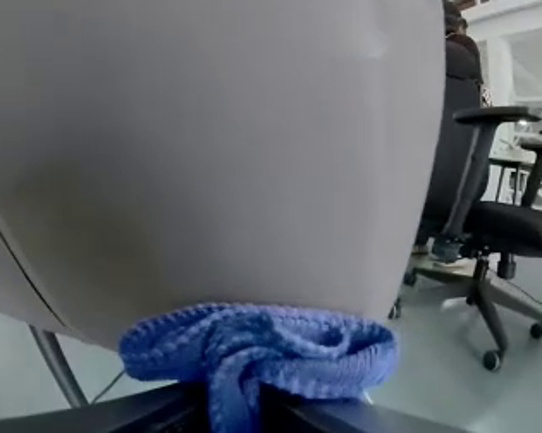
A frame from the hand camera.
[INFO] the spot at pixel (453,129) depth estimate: 34.4 inches.
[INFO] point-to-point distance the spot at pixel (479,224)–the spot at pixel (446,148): 13.3 inches.
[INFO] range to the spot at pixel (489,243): 26.3 inches.
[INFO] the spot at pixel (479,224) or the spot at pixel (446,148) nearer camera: The spot at pixel (479,224).
